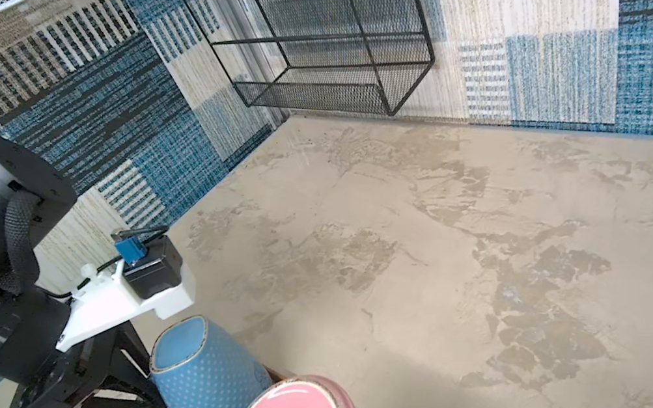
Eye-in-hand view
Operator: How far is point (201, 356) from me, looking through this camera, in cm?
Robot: 34.6 centimetres
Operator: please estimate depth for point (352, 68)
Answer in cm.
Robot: 74.7 centimetres
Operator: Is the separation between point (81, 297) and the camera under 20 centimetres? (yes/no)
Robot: no
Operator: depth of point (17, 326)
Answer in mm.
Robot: 307 millimetres
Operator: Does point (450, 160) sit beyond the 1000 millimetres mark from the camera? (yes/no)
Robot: no
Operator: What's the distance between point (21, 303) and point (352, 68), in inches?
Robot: 22.5 inches
